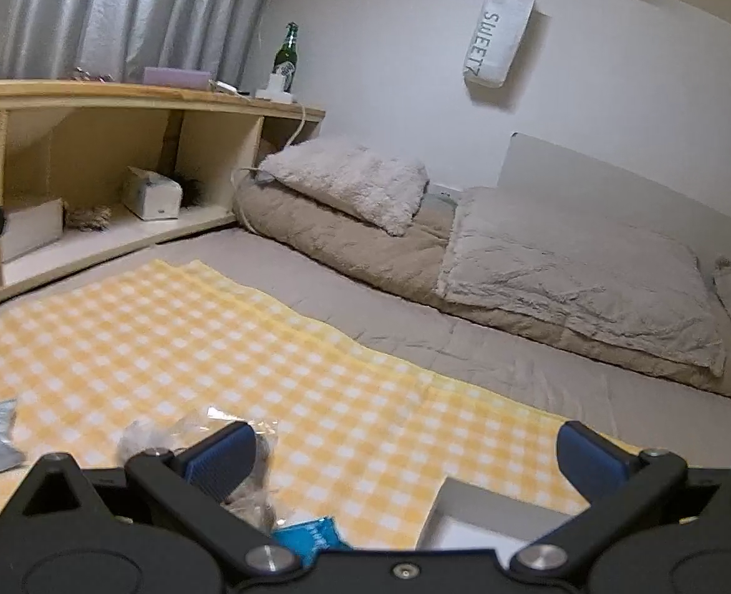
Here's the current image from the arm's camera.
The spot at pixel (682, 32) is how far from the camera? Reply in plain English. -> In this image, the depth of the spot at pixel (682, 32) is roughly 94.4 cm.
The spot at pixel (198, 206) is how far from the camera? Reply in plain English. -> In this image, the depth of the spot at pixel (198, 206) is roughly 109.9 cm.
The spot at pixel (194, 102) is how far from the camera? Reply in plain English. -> In this image, the depth of the spot at pixel (194, 102) is roughly 80.6 cm.
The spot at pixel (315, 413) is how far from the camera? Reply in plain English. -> In this image, the depth of the spot at pixel (315, 413) is roughly 56.5 cm.
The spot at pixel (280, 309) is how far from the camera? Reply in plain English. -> In this image, the depth of the spot at pixel (280, 309) is roughly 77.8 cm.
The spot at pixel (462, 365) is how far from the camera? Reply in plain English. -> In this image, the depth of the spot at pixel (462, 365) is roughly 76.1 cm.
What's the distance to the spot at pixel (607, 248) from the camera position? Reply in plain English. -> Judging by eye, the spot at pixel (607, 248) is 102.5 cm from the camera.
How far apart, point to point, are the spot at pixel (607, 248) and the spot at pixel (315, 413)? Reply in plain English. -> The Euclidean distance from the spot at pixel (607, 248) to the spot at pixel (315, 413) measures 84.3 cm.
